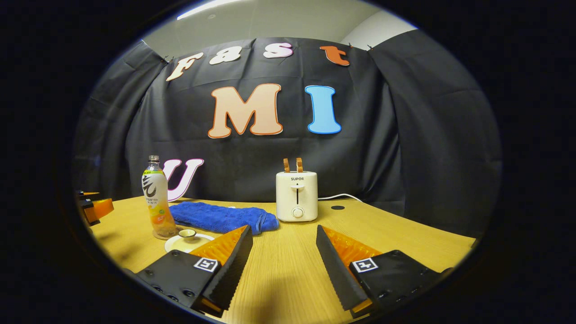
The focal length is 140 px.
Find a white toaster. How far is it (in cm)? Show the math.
Location: (297, 183)
Edges: (276, 196), (317, 196)
Size in the image = 317 - 276 = 41 px
True size ≈ 12.5 cm
Depth = focal length * true size / size in the image = 140 * 12.5 / 41 = 42.7 cm
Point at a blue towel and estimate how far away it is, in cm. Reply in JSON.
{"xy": [210, 217], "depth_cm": 35.5}
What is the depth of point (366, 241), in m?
0.248
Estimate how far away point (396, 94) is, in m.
0.539
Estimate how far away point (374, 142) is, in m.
0.642
